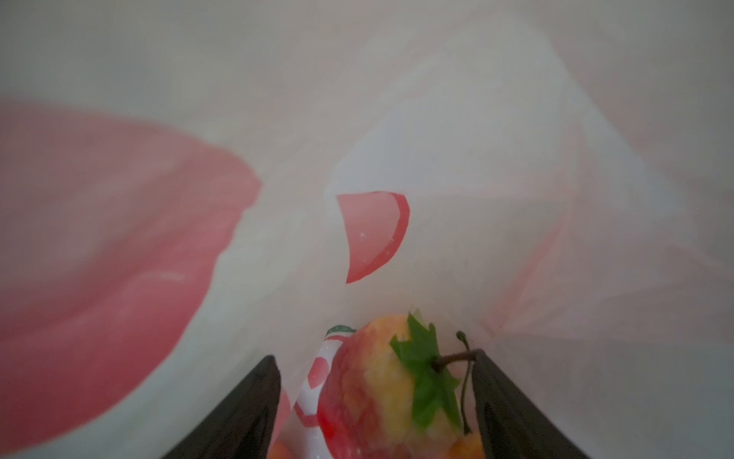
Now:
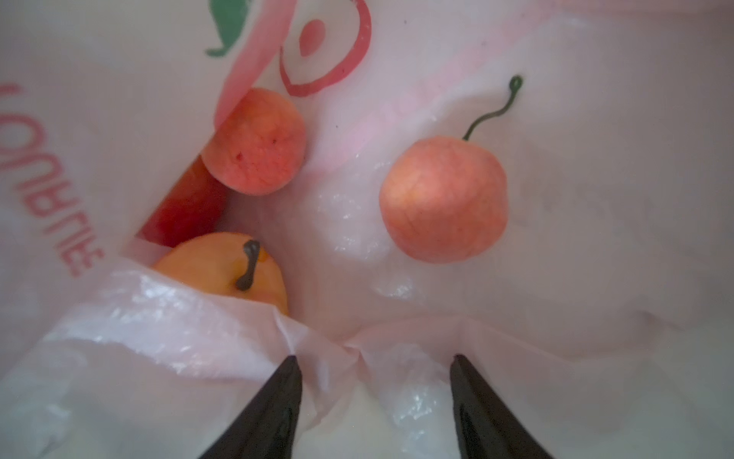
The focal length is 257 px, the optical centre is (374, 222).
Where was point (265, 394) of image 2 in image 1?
on the gripper
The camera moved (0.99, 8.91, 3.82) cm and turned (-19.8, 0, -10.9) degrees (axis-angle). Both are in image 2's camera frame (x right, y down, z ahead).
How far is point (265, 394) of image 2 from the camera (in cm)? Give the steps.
In image 1: it moves with the camera, so can't triangulate
Depth by eye ~ 7.2 cm
